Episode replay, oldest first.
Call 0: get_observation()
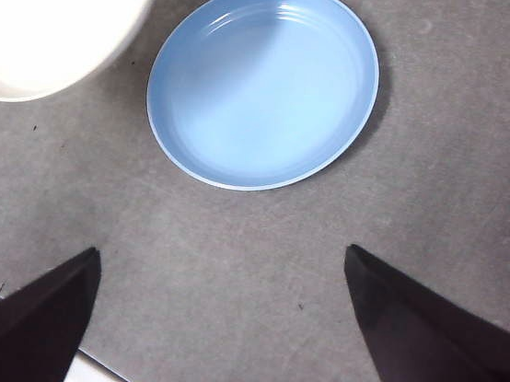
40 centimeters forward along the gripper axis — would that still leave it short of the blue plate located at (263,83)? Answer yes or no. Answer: no
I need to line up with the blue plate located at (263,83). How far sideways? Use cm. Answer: 3.7 centimeters right to line up with the blue plate located at (263,83).
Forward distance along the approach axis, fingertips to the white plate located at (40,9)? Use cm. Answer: 27.0 centimeters along the approach axis.
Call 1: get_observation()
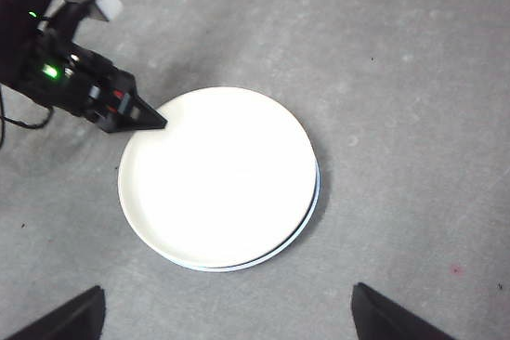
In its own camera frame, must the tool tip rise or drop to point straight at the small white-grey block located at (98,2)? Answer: The gripper should go up.
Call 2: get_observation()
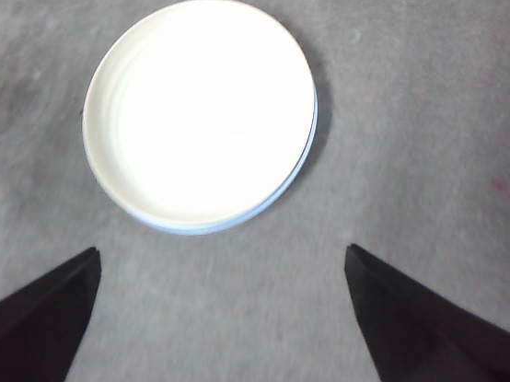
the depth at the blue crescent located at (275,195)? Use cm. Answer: The depth is 32.5 centimeters.
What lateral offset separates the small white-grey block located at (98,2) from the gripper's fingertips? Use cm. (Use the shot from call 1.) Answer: Should be 11.5 centimeters left.
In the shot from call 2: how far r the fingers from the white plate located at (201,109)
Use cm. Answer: I estimate 27.1 centimeters.
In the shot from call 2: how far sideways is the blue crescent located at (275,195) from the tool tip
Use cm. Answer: For the blue crescent located at (275,195): 4.0 centimeters right.
